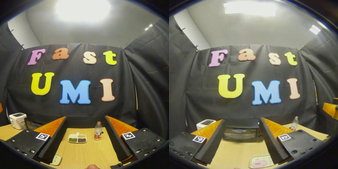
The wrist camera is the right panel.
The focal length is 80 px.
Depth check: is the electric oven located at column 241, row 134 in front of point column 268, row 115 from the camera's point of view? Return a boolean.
true
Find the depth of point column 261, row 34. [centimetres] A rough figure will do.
~197 centimetres
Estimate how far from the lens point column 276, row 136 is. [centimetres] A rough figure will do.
~7 centimetres
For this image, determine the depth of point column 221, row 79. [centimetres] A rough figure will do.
~90 centimetres
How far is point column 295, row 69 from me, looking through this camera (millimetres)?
~1062 millimetres
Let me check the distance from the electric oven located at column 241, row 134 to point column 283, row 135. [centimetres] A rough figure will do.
~56 centimetres
